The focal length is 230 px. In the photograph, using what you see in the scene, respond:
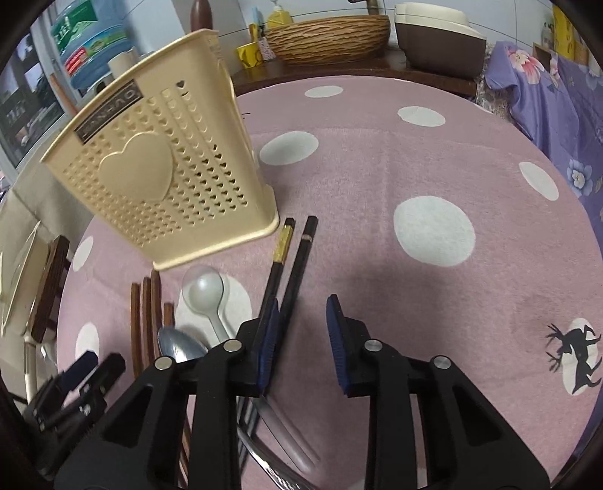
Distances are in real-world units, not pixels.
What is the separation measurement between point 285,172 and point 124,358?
0.246 metres

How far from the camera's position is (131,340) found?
0.500 ft

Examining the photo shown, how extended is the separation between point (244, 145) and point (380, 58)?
2.075 ft

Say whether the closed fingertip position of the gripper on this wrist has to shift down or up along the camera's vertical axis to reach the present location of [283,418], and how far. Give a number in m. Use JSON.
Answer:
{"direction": "down", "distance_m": 0.067}

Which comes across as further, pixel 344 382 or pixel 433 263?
pixel 433 263

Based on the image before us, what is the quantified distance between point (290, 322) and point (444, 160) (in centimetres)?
21.5

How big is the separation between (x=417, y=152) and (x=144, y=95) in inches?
9.56

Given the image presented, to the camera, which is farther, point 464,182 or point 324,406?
point 464,182

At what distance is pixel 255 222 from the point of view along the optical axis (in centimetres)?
17.8

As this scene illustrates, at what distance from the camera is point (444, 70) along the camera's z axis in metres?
0.345

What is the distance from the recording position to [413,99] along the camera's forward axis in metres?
0.291

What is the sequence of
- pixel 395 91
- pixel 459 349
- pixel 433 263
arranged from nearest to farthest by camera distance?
pixel 459 349 → pixel 433 263 → pixel 395 91

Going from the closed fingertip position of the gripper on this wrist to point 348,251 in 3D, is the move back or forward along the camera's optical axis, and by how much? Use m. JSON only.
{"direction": "forward", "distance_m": 0.035}

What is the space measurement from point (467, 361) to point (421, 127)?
26.2 centimetres

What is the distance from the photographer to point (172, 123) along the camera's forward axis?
0.097 meters

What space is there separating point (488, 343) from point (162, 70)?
238 millimetres

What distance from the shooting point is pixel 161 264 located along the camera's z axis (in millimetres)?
191

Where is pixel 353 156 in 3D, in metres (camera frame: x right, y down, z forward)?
(0.054, -0.090, 0.225)

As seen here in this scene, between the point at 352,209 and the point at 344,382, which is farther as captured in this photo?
the point at 352,209

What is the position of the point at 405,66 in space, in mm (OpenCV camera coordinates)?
(261, -445, 412)

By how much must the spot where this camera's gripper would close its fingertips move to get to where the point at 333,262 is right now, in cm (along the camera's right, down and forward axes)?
(2.1, -2.3, 3.2)

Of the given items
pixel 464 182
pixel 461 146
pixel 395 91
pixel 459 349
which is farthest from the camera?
pixel 395 91

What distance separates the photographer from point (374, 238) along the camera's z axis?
0.165 m

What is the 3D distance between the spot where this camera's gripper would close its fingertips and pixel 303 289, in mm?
26

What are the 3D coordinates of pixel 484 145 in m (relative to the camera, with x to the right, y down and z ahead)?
(0.226, -0.121, 0.202)

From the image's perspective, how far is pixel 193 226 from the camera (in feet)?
0.538

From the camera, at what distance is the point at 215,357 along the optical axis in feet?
0.232
